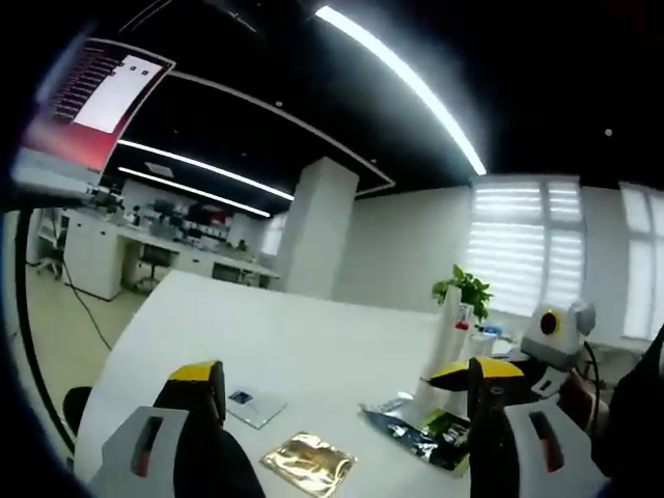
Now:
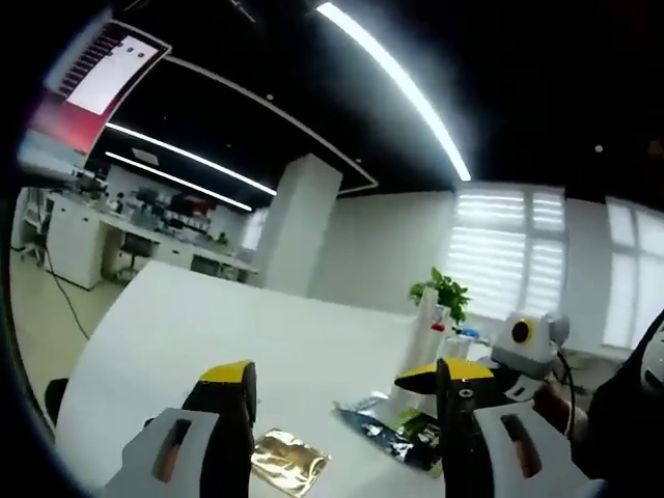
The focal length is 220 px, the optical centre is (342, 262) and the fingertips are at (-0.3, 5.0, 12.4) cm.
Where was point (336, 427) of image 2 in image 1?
[363, 429]
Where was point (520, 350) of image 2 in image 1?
[548, 341]
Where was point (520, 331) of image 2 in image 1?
[548, 323]
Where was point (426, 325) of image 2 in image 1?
[451, 324]
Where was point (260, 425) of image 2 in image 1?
[285, 429]
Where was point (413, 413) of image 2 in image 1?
[438, 413]
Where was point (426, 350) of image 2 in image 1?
[451, 349]
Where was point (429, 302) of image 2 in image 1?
[452, 300]
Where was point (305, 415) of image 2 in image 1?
[332, 418]
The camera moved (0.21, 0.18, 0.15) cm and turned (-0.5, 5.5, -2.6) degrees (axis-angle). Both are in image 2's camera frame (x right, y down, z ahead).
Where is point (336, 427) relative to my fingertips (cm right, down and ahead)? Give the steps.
Same point in image 1: (363, 429)
Lens distortion: too large to triangulate
Estimated depth ≈ 19.1 cm
Right of the camera ≈ -0.6 cm
Down from the camera ≈ 18.1 cm
From the fingertips = (right, down, depth) - fingertips = (-0.6, 18.1, 19.1) - (-0.3, 5.0, 12.4) = (-0.3, 13.1, 6.7) cm
Between the fingers? no
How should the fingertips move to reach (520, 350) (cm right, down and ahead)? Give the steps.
Same point in image 1: (548, 341)
Lens distortion: too large to triangulate
Estimated depth ≈ 15.8 cm
Right of the camera ≈ 18.4 cm
Down from the camera ≈ 9.1 cm
From the fingertips = (right, down, depth) - fingertips = (18.4, 9.1, 15.8) - (-0.3, 5.0, 12.4) = (18.7, 4.1, 3.4) cm
Between the fingers? no
